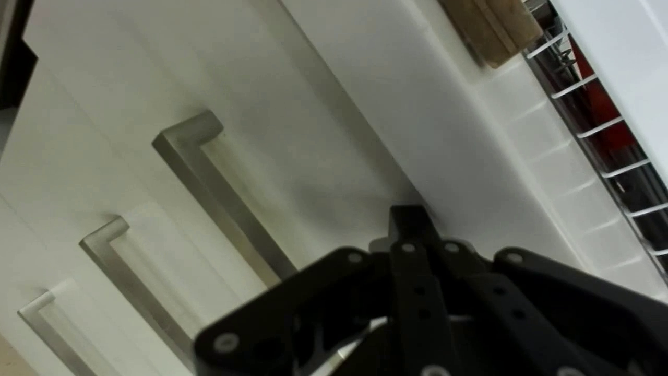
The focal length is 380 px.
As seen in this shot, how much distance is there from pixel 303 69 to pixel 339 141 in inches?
1.37

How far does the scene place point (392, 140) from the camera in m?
0.157

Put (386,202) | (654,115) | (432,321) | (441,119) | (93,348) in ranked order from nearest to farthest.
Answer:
(432,321) → (441,119) → (386,202) → (654,115) → (93,348)

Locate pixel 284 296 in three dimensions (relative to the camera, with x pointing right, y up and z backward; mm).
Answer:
(-14, -28, -101)

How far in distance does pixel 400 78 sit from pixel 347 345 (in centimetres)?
9.6

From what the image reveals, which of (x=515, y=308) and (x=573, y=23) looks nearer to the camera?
(x=515, y=308)

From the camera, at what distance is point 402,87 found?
14.5 centimetres

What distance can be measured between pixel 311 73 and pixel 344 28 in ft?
0.090

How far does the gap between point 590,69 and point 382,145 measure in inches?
7.56

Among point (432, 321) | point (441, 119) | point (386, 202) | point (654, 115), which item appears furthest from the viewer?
point (654, 115)

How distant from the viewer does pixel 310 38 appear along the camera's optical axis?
0.152 metres

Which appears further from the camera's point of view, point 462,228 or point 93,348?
point 93,348

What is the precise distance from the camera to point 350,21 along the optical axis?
14.2 centimetres

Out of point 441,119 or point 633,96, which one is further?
point 633,96

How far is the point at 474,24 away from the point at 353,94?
0.178 feet

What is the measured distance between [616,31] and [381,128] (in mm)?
195

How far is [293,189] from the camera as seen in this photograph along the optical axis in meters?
0.196

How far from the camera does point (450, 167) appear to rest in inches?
6.01

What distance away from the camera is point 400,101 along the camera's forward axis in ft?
0.487

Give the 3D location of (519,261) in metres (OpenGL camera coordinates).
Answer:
(0.056, -0.022, -0.117)

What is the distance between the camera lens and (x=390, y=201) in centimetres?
17.9

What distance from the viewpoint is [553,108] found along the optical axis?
11.00 inches

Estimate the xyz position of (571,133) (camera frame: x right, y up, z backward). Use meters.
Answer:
(0.175, 0.042, -0.286)
